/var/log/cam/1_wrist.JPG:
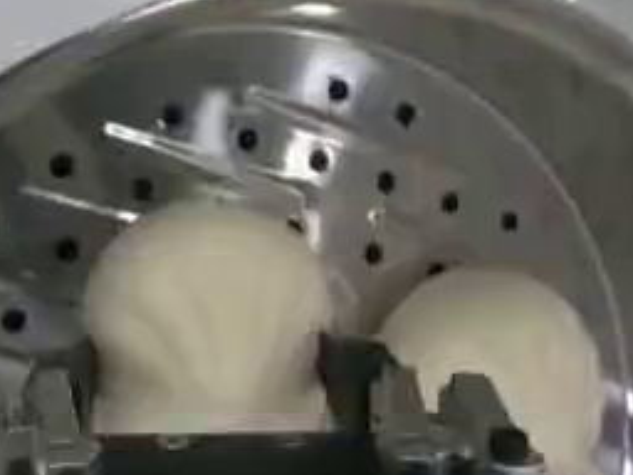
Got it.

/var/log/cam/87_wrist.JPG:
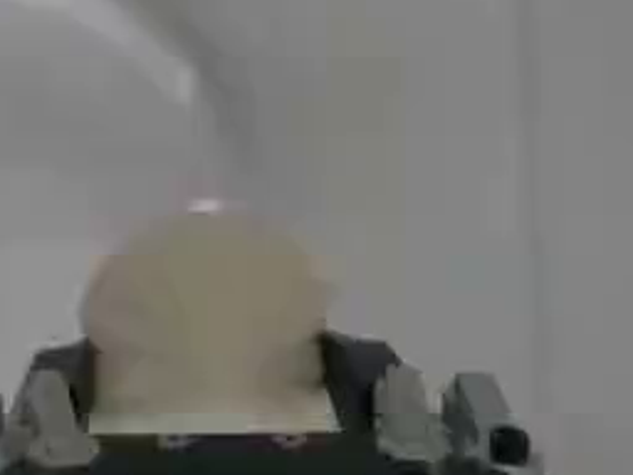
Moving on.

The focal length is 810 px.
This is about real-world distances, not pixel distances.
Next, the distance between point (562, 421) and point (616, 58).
0.22 m.

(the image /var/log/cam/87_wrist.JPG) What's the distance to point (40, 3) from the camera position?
0.34 m.

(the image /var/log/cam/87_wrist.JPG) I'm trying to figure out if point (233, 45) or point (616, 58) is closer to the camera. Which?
Point (233, 45).

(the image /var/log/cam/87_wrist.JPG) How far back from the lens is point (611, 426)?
0.53 m.

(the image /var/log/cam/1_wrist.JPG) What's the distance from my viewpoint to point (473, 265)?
0.29 m.

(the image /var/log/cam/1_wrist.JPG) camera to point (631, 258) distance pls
0.29 m.

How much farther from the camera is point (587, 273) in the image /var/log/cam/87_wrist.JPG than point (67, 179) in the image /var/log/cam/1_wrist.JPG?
0.30 m.

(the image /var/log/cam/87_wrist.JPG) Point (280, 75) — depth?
0.42 m.

